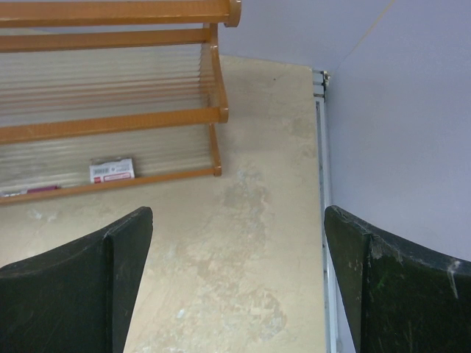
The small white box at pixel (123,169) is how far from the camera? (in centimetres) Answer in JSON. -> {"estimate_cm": 48.3}
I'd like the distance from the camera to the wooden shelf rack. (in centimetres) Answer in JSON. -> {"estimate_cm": 55.8}
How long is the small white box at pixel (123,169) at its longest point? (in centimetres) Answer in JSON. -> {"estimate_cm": 6.8}
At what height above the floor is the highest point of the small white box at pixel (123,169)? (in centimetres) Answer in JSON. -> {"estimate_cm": 2.3}
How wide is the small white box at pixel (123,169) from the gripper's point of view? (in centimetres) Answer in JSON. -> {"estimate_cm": 3.1}
